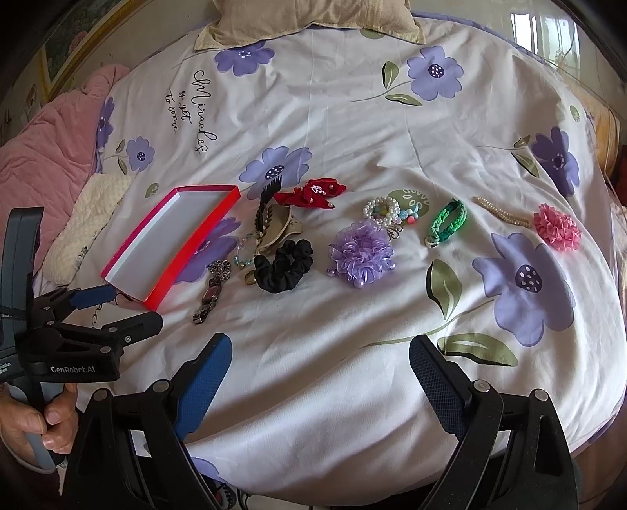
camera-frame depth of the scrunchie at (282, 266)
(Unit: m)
0.286

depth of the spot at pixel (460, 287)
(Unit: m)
0.232

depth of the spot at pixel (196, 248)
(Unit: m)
0.375

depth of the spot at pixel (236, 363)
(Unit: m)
0.208

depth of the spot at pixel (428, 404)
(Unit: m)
0.167

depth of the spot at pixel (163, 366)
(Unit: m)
0.219

